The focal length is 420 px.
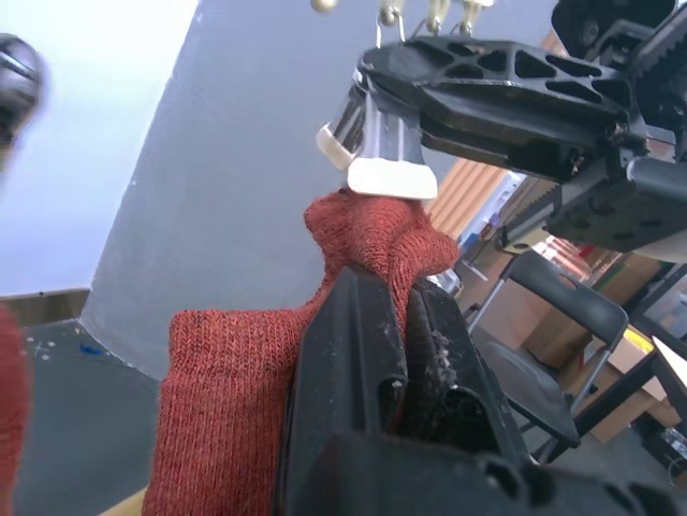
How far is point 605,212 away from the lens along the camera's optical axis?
11.6 cm

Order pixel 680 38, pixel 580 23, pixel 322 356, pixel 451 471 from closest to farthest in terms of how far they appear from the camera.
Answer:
pixel 451 471
pixel 322 356
pixel 680 38
pixel 580 23

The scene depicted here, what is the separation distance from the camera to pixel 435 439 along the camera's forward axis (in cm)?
6.5

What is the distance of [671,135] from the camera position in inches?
4.46

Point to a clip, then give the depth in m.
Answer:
(386, 173), 0.107 m

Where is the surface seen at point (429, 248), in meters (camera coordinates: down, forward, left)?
(-0.002, 0.097, -0.020)

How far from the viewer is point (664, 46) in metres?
0.109

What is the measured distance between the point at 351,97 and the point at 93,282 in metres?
1.105

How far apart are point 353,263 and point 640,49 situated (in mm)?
106

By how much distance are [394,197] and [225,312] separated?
0.162 feet

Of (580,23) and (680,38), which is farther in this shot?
(580,23)

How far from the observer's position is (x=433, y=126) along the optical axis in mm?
123

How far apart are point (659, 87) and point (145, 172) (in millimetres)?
984

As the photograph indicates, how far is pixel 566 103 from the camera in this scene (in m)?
0.111

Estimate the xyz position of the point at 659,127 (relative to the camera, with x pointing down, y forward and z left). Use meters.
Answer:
(-0.036, 0.115, -0.088)

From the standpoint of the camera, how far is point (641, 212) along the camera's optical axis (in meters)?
0.113

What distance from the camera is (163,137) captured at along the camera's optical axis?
0.904 metres
